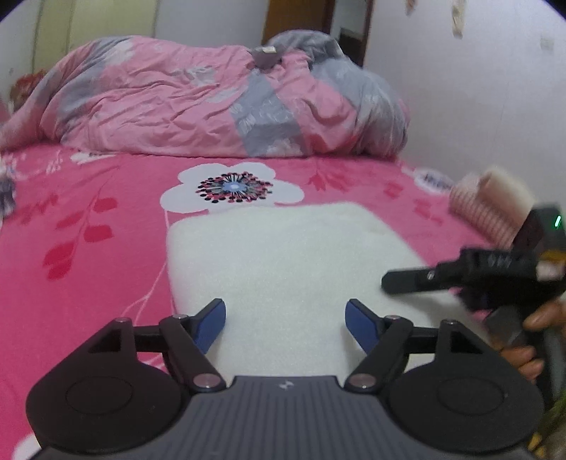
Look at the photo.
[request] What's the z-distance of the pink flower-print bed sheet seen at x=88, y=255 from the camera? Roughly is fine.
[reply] 26 cm
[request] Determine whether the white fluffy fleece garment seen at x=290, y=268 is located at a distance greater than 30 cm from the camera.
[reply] No
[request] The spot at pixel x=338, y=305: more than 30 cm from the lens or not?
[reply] No
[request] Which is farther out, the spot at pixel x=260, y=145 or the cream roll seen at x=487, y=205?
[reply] The spot at pixel x=260, y=145
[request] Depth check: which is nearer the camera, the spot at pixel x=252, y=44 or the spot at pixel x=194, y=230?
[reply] The spot at pixel x=194, y=230
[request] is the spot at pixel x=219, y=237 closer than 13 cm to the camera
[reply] No
